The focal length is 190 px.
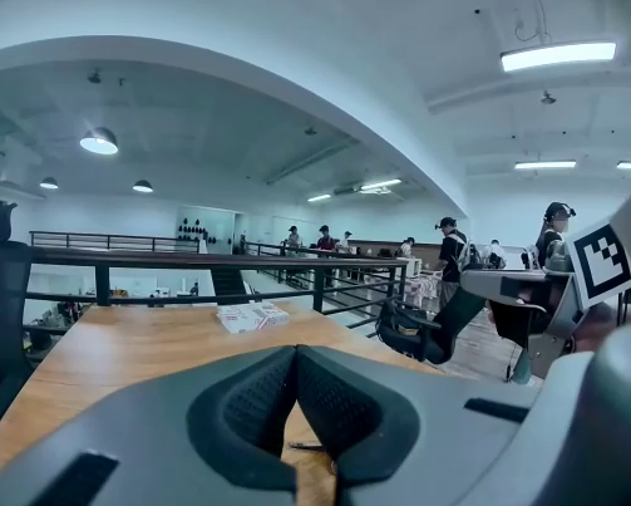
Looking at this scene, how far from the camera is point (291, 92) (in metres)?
1.17

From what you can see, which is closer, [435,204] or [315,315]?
[315,315]

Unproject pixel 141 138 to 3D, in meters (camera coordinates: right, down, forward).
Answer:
(-4.670, -3.182, 3.493)

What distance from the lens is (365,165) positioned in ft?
17.59

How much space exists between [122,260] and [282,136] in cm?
465.7

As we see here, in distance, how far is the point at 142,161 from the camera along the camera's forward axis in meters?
4.22

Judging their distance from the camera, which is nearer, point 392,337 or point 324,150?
point 392,337

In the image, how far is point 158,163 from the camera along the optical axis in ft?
14.87

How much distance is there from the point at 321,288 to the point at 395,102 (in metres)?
2.50

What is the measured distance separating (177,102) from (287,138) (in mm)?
2672

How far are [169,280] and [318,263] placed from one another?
234.22 inches

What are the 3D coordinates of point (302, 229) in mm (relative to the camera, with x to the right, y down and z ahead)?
(-452, -876, 6899)

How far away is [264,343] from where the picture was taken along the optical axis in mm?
572

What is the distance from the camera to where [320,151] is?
15.707ft

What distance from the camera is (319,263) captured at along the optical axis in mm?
1339

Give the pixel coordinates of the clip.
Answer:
(309,446)

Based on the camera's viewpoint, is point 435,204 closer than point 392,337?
No

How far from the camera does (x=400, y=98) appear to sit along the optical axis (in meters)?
2.11
